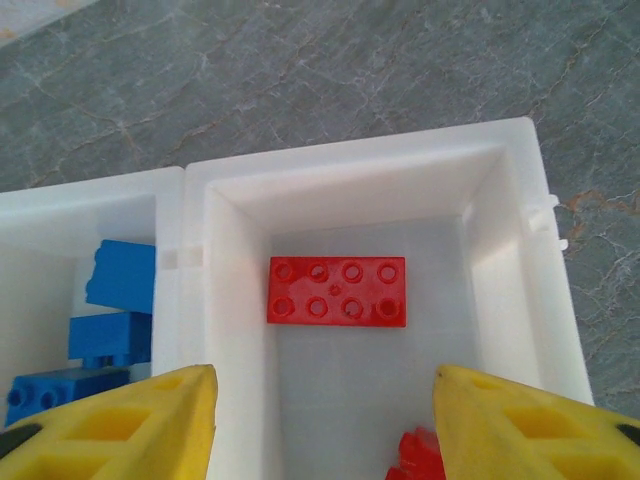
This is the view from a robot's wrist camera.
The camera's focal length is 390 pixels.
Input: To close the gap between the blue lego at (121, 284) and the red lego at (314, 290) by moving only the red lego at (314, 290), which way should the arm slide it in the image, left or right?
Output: left
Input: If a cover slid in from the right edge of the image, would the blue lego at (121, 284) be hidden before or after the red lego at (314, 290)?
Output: after
